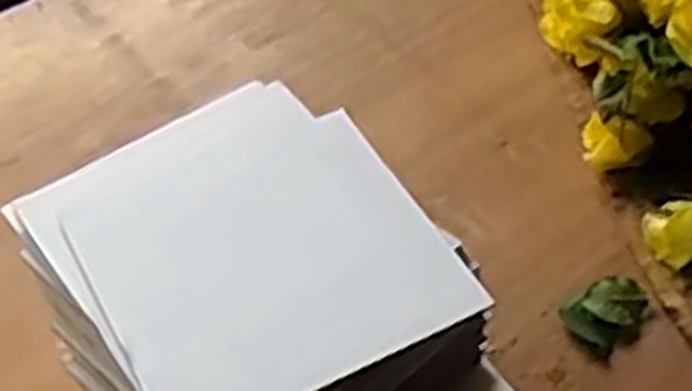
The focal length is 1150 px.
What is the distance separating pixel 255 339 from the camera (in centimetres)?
53.1

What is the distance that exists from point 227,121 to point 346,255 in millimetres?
120

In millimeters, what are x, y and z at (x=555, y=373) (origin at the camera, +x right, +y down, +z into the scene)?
(116, 98, 624)

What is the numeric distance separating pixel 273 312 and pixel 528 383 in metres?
0.165

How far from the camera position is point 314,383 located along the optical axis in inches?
20.35

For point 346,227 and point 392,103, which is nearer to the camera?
point 346,227

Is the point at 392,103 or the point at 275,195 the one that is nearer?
the point at 275,195

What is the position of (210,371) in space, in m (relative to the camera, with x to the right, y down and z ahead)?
(-0.060, 0.079, 0.517)

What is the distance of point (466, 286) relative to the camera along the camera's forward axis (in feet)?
1.769

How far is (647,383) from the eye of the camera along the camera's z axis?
617mm

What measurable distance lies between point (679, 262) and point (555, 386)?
0.367ft

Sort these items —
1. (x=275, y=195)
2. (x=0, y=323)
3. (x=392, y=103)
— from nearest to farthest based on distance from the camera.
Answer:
(x=275, y=195) → (x=0, y=323) → (x=392, y=103)

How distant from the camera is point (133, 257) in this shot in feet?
1.845

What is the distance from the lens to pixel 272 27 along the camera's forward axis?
0.855 metres

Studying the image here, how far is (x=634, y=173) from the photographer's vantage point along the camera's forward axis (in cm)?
71.6

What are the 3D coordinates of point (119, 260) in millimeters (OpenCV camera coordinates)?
(-107, 31, 560)

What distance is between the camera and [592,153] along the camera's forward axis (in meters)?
0.716

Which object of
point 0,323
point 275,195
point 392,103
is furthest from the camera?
point 392,103

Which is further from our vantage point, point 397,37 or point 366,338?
point 397,37

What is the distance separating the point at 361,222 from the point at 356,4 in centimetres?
33.7

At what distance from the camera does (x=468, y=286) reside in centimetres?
53.9

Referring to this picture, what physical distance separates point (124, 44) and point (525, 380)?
0.401 m
